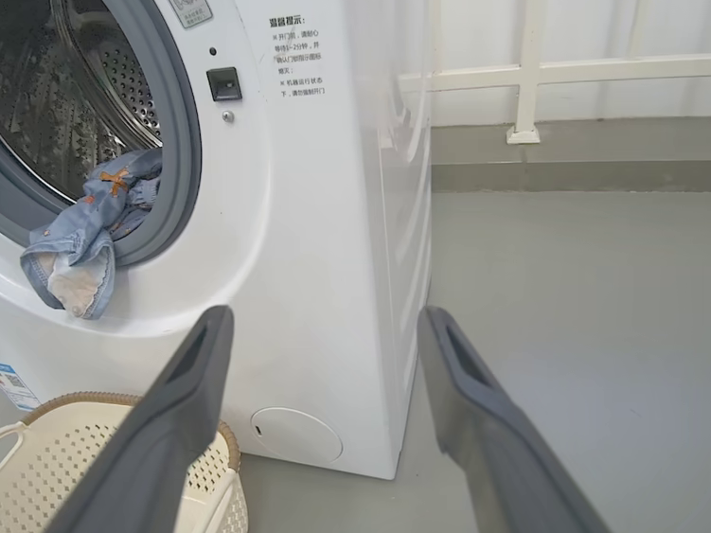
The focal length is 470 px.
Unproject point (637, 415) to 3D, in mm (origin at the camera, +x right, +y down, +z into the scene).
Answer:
(319, 168, 563)

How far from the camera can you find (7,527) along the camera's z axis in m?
0.456

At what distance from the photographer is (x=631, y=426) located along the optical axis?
55.2 cm

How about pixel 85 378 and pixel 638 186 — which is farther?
pixel 638 186

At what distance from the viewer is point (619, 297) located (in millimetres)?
717

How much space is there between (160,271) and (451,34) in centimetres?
79.2

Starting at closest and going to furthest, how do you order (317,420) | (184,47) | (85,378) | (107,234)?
(184,47) → (107,234) → (317,420) → (85,378)

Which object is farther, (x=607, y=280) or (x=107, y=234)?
(x=607, y=280)

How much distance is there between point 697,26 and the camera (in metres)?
0.859

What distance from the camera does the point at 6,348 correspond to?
0.531 metres

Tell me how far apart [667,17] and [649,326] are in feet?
1.937

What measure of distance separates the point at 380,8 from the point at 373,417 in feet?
1.119

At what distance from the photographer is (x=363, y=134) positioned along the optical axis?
0.942 feet

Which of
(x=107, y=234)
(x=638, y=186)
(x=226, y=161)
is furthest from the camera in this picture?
(x=638, y=186)

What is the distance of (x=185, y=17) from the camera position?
0.891ft

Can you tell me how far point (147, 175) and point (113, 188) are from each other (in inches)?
1.57

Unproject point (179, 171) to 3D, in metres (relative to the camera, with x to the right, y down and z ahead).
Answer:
(-0.133, -0.072, 0.340)

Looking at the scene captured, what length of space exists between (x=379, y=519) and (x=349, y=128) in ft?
1.346

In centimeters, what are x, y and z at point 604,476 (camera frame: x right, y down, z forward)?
(25.5, 21.6, 50.9)

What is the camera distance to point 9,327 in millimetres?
498

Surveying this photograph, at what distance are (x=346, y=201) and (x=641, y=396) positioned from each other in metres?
0.480

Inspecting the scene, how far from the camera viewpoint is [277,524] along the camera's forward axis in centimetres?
50.2

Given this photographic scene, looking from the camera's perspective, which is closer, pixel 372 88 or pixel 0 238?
pixel 372 88
